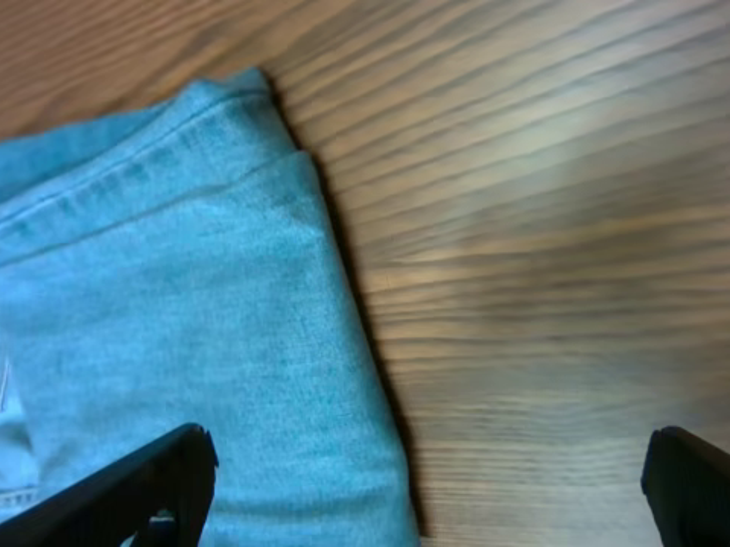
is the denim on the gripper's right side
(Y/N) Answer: N.
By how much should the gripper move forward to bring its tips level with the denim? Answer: Around 148 mm.
